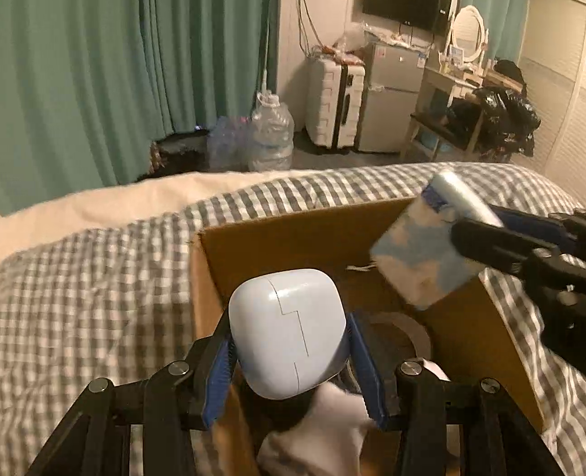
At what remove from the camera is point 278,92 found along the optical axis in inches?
72.58

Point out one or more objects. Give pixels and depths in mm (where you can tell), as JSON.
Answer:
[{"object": "white sock-like cloth", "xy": [318, 443], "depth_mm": 139}, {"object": "bed", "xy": [77, 280], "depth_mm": 246}, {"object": "round dark disc", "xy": [400, 339]}, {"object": "pale blue rounded case", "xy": [289, 334], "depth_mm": 91}]

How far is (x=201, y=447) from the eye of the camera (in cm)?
16.7

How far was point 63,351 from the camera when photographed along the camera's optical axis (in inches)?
7.36

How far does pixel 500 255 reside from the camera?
0.291 feet

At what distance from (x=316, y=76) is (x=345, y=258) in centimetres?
164.0

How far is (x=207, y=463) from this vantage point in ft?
0.518

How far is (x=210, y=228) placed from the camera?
177 millimetres

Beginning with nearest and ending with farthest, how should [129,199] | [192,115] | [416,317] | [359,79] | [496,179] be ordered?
[416,317]
[496,179]
[129,199]
[359,79]
[192,115]

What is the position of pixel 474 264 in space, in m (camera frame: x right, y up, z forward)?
(0.086, -0.012, 0.112)

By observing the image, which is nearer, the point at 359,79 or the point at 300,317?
the point at 300,317

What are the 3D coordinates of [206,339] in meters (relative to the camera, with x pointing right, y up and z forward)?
(-0.031, -0.036, 0.092)

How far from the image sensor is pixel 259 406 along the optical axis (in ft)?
0.612

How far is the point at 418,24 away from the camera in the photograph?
1464 mm

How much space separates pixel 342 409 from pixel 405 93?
6.253 feet

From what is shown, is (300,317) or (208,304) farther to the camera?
(208,304)

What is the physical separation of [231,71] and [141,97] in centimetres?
64.5

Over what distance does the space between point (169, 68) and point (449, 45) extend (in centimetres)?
207.5
